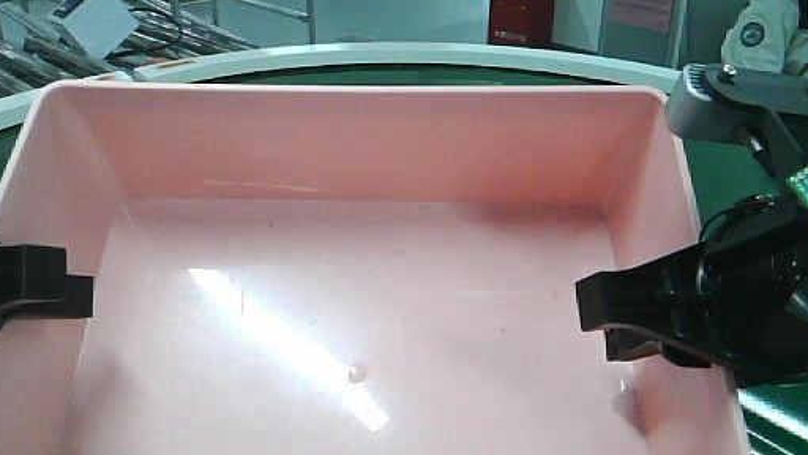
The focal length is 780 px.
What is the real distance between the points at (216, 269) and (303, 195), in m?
0.068
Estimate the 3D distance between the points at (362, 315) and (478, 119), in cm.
12.6
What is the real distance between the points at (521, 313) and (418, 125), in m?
0.120
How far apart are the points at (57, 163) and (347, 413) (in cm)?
19.7
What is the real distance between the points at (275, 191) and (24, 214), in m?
0.141
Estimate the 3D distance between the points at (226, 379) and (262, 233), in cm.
9.2
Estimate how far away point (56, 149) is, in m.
0.399
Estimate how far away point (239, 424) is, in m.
0.402
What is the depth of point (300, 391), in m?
0.411
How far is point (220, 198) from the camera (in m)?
0.469
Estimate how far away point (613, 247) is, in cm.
45.7
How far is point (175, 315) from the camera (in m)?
0.432
